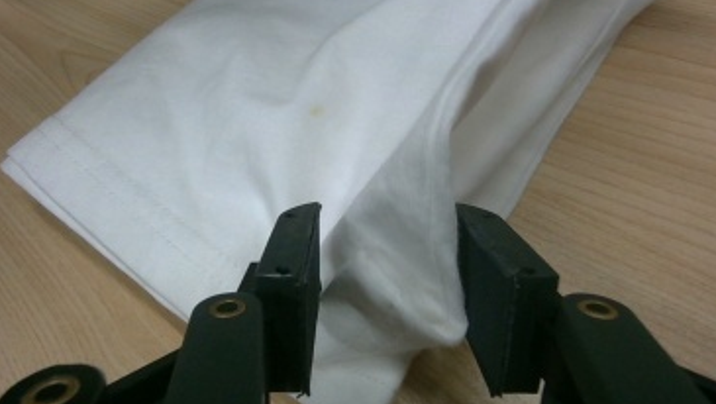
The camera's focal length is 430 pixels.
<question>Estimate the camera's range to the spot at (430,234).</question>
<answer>9.0 cm.</answer>
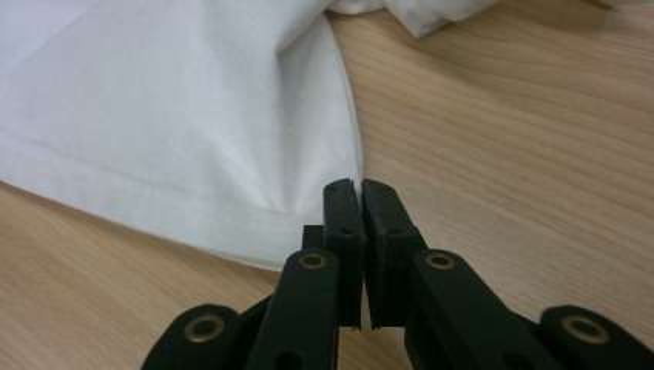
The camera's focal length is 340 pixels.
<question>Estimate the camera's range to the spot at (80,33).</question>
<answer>16.9 cm.</answer>
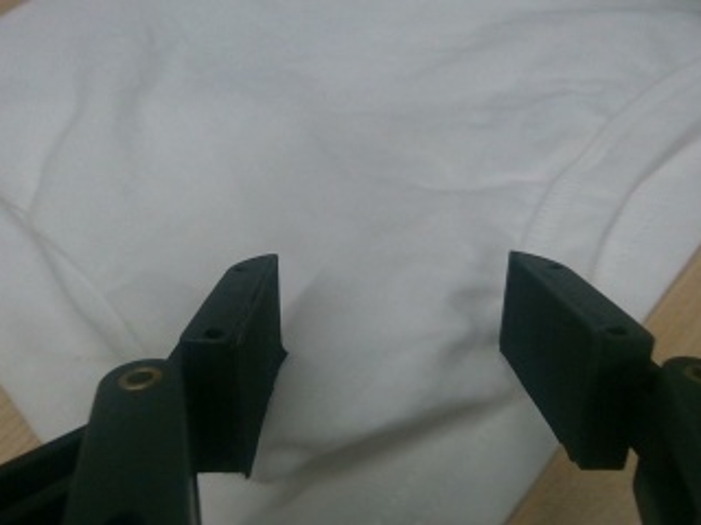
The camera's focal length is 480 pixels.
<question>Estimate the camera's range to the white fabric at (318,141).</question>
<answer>15.2 cm.</answer>
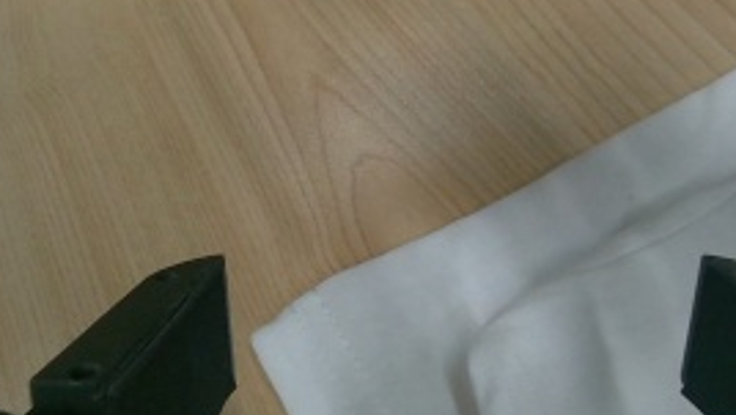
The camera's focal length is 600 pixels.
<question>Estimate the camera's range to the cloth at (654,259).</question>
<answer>14.3 cm.</answer>
